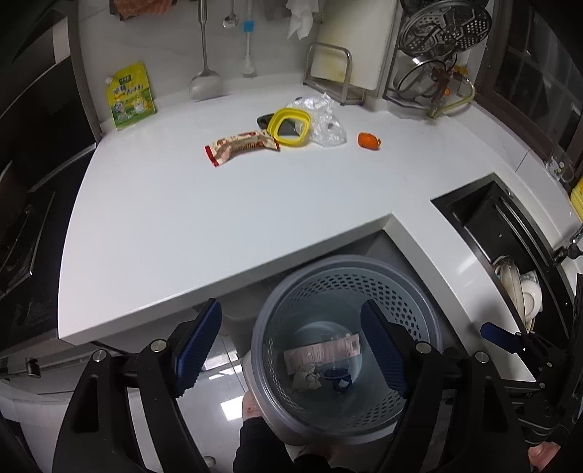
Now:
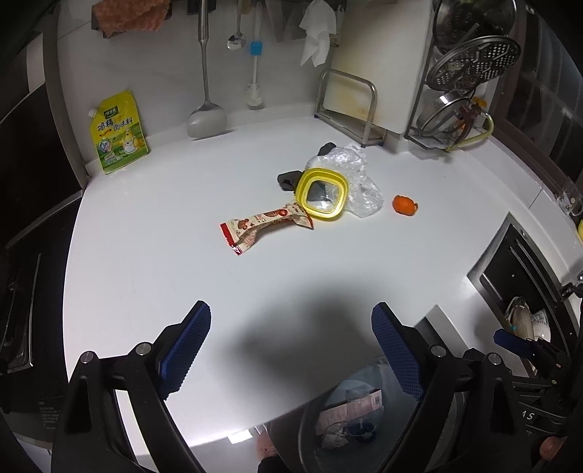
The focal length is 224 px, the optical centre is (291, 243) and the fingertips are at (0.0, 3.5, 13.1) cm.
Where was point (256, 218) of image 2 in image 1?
[231, 138]
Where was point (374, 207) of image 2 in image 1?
[337, 139]
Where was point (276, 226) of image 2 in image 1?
[250, 149]
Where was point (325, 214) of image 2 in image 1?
[291, 141]
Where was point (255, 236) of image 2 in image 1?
[230, 153]
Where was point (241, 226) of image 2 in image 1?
[218, 143]
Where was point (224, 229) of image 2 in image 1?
[207, 149]
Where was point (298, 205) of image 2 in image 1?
[269, 133]
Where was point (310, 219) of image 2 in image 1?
[277, 144]
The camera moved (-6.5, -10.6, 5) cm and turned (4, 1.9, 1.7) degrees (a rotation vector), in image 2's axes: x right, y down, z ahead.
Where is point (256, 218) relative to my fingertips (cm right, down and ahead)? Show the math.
Same point in image 1: (231, 138)
Lens distortion: too large to triangulate
Depth by eye ≈ 26.2 cm
Right of the camera = (x - centre x) * depth / focal length = (256 - 291) * 26.2 / 224 = -4.1 cm
Down from the camera = (y - centre y) * depth / focal length = (218 - 243) * 26.2 / 224 = -2.9 cm
From the fingertips = (right, down, depth) - fingertips = (-4.1, -2.9, 26.2) - (0.0, 3.5, 13.1) = (-4.1, -6.4, 13.1) cm
Between the fingers? no
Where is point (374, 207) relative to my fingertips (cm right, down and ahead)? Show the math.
Same point in image 1: (337, 139)
Lens distortion: too large to triangulate
Depth by eye ≈ 33.3 cm
Right of the camera ≈ 13.1 cm
Down from the camera ≈ -5.7 cm
From the fingertips = (right, down, depth) - fingertips = (13.1, -5.7, 33.3) - (0.0, 3.5, 13.1) = (13.1, -9.2, 20.2) cm
Between the fingers? no
